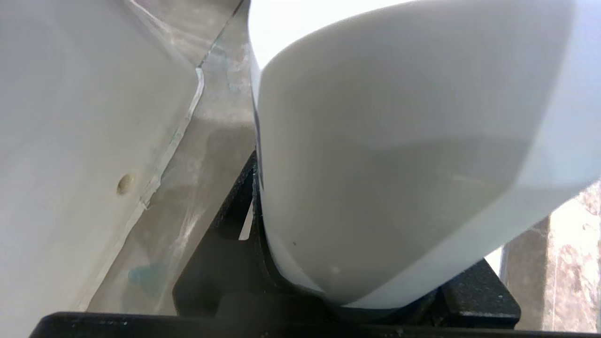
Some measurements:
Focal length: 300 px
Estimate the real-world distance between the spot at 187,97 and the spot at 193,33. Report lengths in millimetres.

75 mm

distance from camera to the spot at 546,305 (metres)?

0.235 m

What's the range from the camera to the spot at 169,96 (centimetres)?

22.7 cm

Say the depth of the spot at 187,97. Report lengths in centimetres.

24.8 cm

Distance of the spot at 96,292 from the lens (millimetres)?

222 mm

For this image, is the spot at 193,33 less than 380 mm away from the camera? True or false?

True

